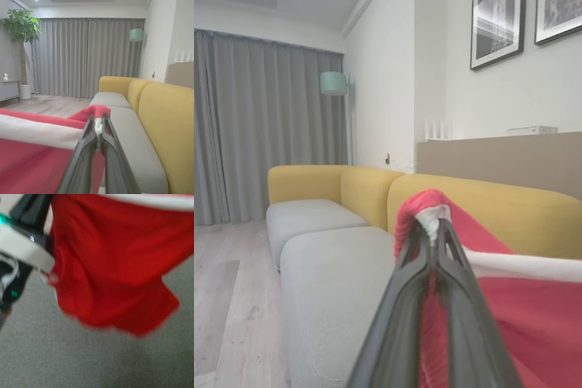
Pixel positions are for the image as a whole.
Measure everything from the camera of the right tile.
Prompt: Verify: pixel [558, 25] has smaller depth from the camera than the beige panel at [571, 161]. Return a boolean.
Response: false

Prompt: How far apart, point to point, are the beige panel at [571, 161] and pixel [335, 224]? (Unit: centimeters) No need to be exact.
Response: 132

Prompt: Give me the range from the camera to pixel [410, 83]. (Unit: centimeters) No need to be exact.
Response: 196

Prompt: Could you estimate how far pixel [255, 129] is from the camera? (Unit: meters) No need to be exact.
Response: 3.35

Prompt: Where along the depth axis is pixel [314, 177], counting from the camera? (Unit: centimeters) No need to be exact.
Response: 279

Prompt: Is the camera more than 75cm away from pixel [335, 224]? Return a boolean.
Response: true

